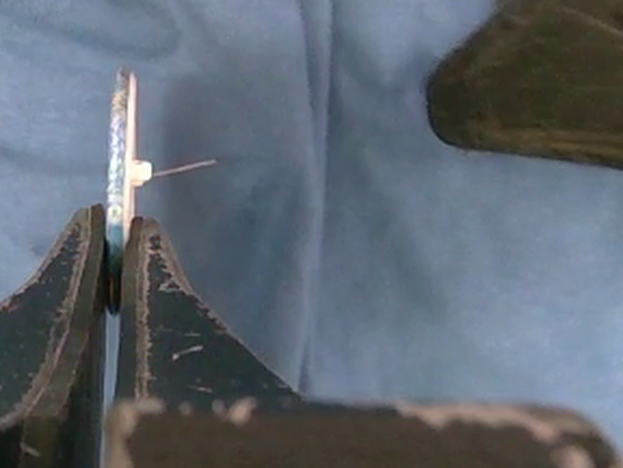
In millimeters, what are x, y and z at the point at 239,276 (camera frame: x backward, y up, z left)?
(-199, -10, 17)

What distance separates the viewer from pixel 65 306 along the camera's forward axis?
99 mm

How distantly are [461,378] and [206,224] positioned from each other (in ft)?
0.25

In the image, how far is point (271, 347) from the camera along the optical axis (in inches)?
8.07

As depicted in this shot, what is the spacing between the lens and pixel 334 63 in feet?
0.65

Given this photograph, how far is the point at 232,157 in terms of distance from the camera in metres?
0.19

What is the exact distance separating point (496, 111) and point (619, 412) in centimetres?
12.8

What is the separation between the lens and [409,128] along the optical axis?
0.680 feet

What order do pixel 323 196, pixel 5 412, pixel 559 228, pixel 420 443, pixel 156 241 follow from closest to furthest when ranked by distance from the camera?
pixel 420 443, pixel 5 412, pixel 156 241, pixel 323 196, pixel 559 228

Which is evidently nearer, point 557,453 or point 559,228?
point 557,453

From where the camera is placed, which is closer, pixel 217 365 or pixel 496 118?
pixel 217 365

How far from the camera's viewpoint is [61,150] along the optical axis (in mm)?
182

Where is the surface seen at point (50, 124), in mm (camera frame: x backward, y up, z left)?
(-180, 24, 57)

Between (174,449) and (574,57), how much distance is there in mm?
110

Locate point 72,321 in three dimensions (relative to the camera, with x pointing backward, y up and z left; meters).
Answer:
(-0.095, -0.010, 0.027)

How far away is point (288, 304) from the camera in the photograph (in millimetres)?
205

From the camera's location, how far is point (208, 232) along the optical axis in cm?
19.5

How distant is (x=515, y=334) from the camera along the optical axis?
0.23 meters

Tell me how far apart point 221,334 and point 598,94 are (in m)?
0.07

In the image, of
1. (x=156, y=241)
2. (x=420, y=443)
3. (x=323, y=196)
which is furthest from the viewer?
(x=323, y=196)

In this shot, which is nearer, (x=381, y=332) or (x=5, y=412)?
(x=5, y=412)

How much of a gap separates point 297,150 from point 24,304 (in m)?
0.11
